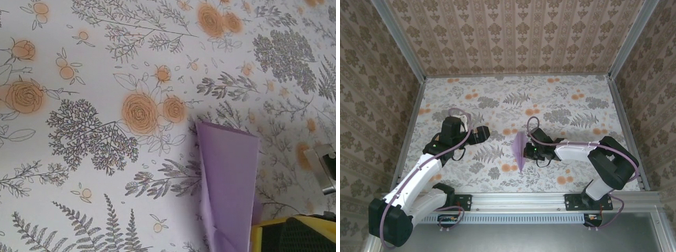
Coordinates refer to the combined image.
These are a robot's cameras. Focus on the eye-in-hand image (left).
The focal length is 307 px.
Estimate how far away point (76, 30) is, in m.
0.277
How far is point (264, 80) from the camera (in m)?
0.405
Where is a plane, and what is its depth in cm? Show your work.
Pixel: (229, 191)
Edge pixels: (201, 214), (252, 214)
Size in pixels = 252 - 201 = 51 px
Actual size ≈ 4.9 cm
Distance = focal length * actual size / size in pixels = 307 * 4.9 / 51 = 29.5 cm
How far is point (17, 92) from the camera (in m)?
0.237
